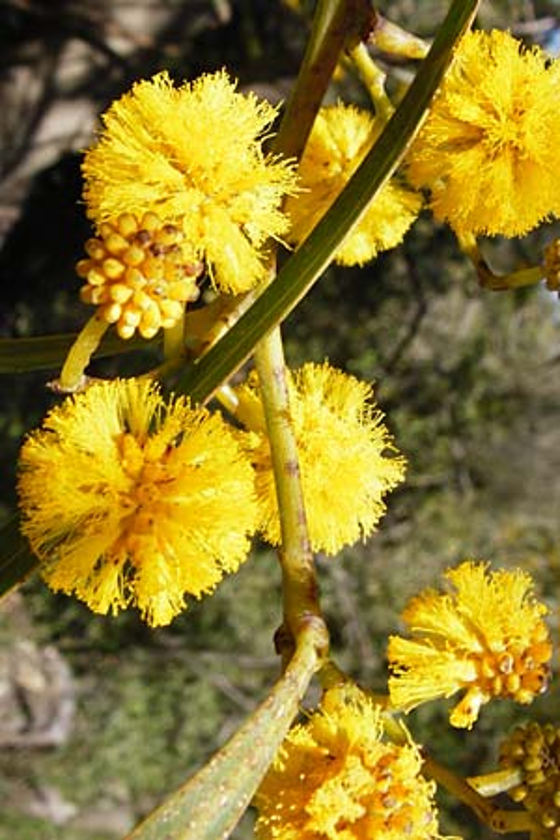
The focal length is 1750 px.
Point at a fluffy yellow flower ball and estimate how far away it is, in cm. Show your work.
Pixel: (135, 499)
Edges: (32, 434), (238, 566)
Span in pixels = √((238 - 32)² + (566 - 434)²) = 245 px
True span ≈ 1.2 cm
Depth = focal length × true span / span in pixels = 1750 × 1.2 / 245 = 8.6 cm
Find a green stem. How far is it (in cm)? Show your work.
Pixel: (288, 490)
Edges: (269, 336), (295, 635)
Span in pixels = √((295 - 269)² + (635 - 336)²) = 300 px
True span ≈ 1.5 cm
Depth = focal length × true span / span in pixels = 1750 × 1.5 / 300 = 8.8 cm
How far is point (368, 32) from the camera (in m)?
0.095
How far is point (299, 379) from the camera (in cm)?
10.1
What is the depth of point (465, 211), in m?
0.094
